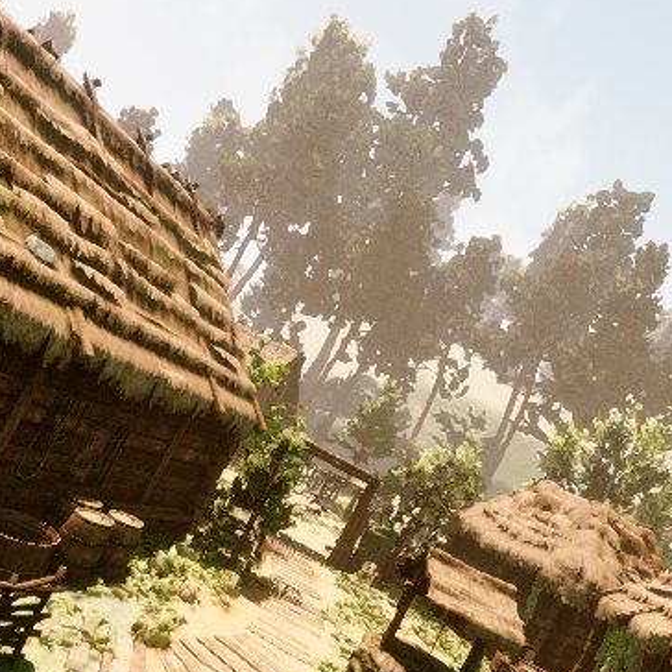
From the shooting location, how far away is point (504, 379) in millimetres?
66796

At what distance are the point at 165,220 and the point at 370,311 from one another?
46.3 metres

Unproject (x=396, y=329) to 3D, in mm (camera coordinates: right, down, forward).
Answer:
(6495, -375, 63124)

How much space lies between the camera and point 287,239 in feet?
219

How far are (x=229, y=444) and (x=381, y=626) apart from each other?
21.2ft

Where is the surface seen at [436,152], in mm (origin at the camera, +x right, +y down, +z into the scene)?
(12207, -21189, 73784)

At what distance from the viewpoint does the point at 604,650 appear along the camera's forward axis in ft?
48.7

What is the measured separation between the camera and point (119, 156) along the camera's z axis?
13.9 meters

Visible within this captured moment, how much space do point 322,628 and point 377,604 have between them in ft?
15.3

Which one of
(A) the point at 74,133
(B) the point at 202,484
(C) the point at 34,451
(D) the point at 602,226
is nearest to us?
(C) the point at 34,451

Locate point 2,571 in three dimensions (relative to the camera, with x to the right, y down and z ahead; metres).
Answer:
(-4.60, 3.28, 8.11)

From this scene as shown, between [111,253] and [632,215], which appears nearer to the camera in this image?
[111,253]

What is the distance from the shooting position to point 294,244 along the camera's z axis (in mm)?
66089

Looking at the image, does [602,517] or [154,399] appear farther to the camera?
[602,517]

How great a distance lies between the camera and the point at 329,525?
29040 mm

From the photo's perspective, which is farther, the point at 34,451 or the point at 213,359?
the point at 213,359

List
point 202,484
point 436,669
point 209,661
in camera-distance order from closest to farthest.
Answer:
point 209,661 < point 436,669 < point 202,484

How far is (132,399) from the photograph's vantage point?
11812 millimetres

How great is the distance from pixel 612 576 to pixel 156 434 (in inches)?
546

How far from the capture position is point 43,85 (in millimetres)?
12146

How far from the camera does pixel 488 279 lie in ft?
233

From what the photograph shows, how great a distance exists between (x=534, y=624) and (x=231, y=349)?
12450mm

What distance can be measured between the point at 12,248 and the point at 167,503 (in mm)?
7095
